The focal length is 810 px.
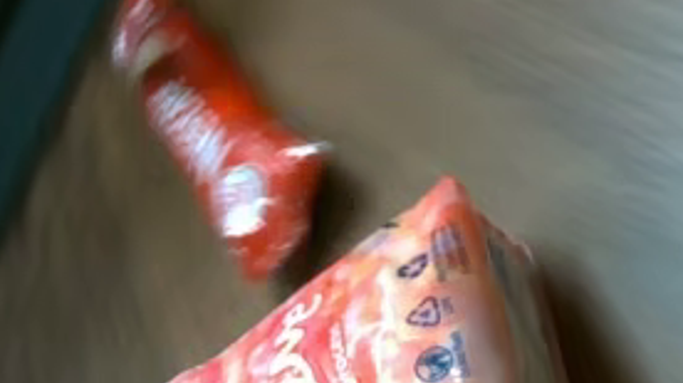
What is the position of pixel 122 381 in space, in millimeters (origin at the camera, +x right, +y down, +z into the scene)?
(-56, 50, 217)

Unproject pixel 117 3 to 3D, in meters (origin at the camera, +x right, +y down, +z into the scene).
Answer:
(-0.082, -0.070, 0.321)

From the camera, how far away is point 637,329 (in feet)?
0.33

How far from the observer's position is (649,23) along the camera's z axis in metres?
0.12

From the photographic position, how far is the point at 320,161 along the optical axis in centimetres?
15.7

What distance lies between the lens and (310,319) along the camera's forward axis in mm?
109

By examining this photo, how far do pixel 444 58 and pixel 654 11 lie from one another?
0.04 m

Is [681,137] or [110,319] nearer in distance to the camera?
[681,137]

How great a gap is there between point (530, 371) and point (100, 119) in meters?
0.23

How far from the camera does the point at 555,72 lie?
0.13m

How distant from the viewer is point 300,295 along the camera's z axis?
114 millimetres

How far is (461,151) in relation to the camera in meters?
0.14

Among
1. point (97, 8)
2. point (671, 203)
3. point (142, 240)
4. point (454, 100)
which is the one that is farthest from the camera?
point (97, 8)

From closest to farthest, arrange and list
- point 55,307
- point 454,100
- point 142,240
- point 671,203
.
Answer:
point 671,203, point 454,100, point 142,240, point 55,307

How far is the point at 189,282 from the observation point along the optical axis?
0.669ft

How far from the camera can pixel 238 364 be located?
118mm

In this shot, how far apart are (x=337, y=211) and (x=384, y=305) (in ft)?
0.22

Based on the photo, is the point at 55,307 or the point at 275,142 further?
the point at 55,307

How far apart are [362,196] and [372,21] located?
4.1 cm

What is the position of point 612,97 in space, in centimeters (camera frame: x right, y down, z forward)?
(4.0, -1.4, 11.6)

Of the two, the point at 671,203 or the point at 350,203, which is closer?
the point at 671,203

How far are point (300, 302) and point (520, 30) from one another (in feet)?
0.20
